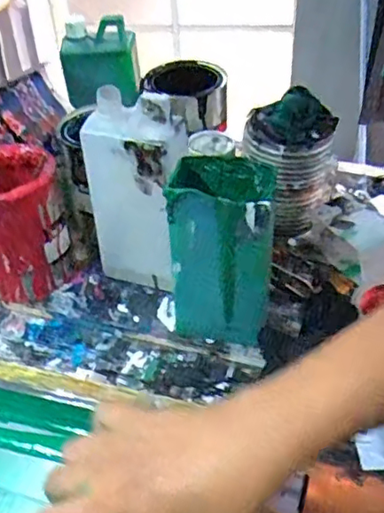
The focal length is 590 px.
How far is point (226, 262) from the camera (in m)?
0.538
